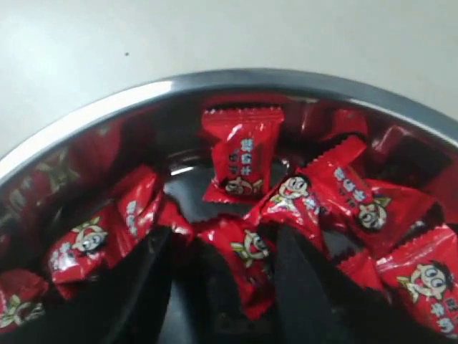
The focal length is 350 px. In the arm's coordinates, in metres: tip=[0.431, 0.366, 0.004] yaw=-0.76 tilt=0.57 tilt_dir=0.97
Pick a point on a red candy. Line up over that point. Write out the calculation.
Red candy: pixel (245, 132)
Where the gripper would land: (226, 250)
Gap right in the picture ≈ 0.006 m
Gap up in the picture ≈ 0.040 m
Picture right, in the arm's axes = (cos(yaw), sin(yaw)) = (cos(-0.76), sin(-0.76)) = (0.725, -0.689)
Picture up, in the arm's axes = (-sin(yaw), cos(yaw)) = (0.689, 0.725)
Move = gap right × picture right + gap up × picture up = 0.006 × (0.725, -0.689) + 0.040 × (0.689, 0.725) = (0.032, 0.025) m
Goal = tip + move = (0.431, 0.366) + (0.032, 0.025) = (0.463, 0.391) m
Distance to move = √(0.032² + 0.025²) = 0.041 m
Lined up before the move (within 0.02 m)? 0.041 ≥ 0.02, so no
